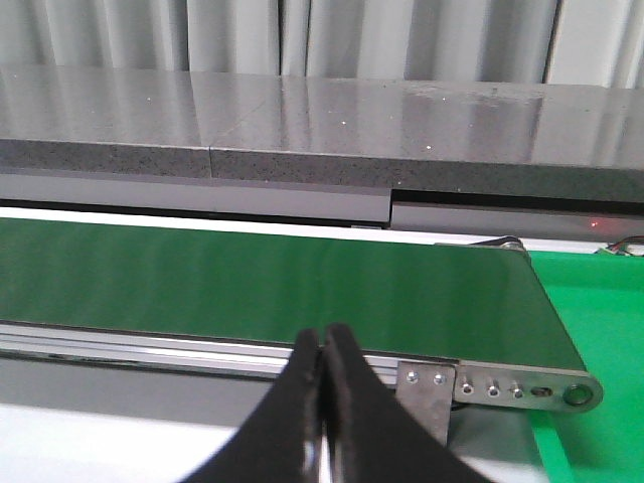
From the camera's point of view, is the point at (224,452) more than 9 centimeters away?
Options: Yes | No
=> No
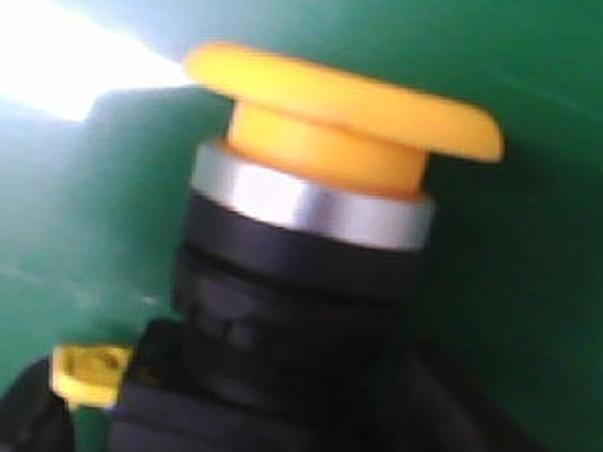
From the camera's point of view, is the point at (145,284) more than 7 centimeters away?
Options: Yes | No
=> Yes
